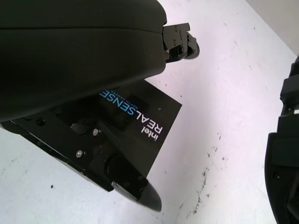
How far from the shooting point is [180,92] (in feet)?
0.86

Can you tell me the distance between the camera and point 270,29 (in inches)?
17.45

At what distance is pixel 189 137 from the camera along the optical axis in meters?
0.26

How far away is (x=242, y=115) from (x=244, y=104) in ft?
0.07

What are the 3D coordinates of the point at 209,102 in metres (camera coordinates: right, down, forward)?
(0.095, -0.012, 0.287)

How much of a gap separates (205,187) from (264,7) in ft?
1.44

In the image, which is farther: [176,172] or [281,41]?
[281,41]

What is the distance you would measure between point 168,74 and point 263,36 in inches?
12.13

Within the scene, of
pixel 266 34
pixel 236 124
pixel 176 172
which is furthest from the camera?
pixel 266 34

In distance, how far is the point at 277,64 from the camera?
0.41 m

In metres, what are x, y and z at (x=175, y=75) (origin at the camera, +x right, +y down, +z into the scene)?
(0.039, -0.051, 0.268)

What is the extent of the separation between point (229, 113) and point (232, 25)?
0.648 ft

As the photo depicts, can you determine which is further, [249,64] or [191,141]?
[249,64]

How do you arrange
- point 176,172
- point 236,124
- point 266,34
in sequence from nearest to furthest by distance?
point 176,172
point 236,124
point 266,34

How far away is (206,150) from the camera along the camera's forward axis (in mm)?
265

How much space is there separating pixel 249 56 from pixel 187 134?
0.772ft

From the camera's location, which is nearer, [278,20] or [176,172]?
[176,172]

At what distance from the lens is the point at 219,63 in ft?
1.04

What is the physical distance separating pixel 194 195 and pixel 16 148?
0.685 feet

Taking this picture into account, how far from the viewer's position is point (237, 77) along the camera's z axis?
0.33 metres

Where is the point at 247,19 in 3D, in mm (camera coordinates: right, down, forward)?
(219, -204, 405)

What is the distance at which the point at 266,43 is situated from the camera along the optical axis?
16.34 inches

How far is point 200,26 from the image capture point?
1.061 feet
